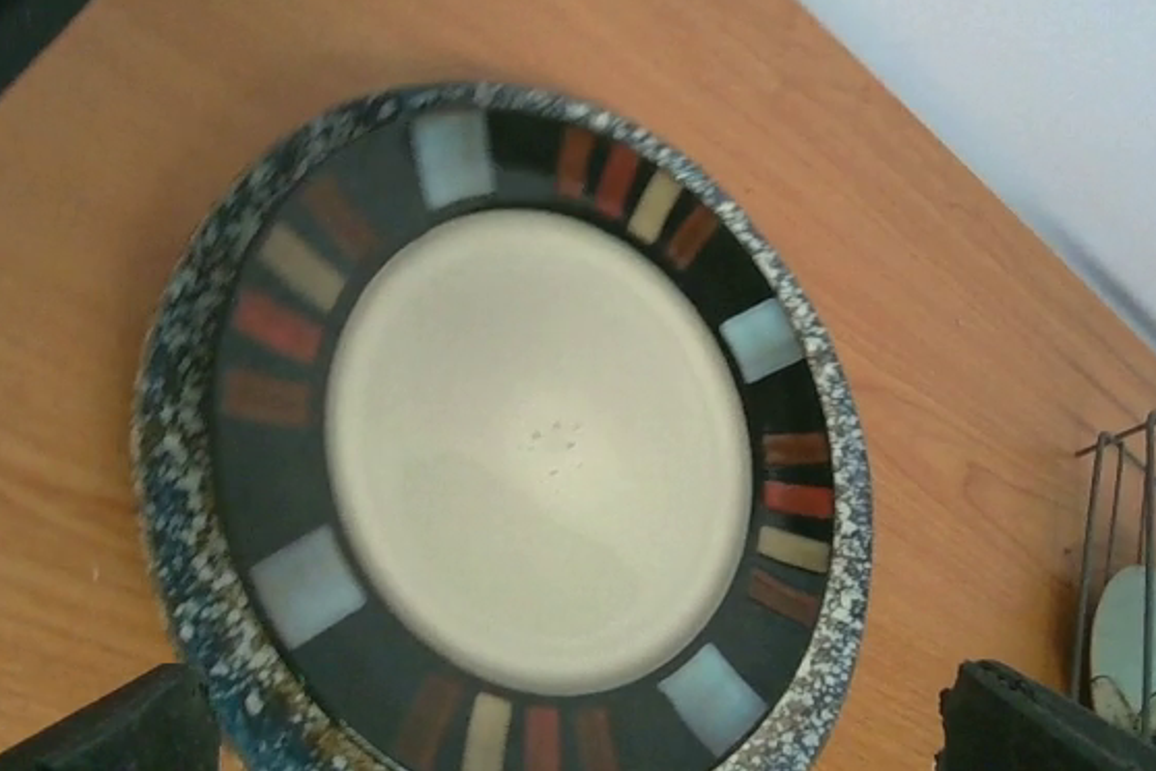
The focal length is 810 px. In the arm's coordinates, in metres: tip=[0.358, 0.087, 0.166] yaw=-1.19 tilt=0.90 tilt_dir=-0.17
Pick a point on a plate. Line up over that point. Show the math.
Plate: pixel (498, 446)
Going straight down, the gripper lands at: (295, 690)
Error right in the picture: about 0.061 m
Error up in the picture: about 0.072 m
Picture right, in the arm's axes = (cos(yaw), sin(yaw)) = (cos(-1.19), sin(-1.19)) = (0.372, -0.928)
Picture up, in the arm's axes = (-sin(yaw), cos(yaw)) = (0.928, 0.372)
Move = error right * picture right + error up * picture up = 0.061 * (0.372, -0.928) + 0.072 * (0.928, 0.372) = (0.090, -0.030) m
Goal = tip + move = (0.358, 0.087) + (0.090, -0.030) = (0.448, 0.057) m
Length of the move = sqrt(0.090^2 + (-0.030)^2) = 0.095 m
Lined up already (within 0.02 m)? 0.095 >= 0.02, so no
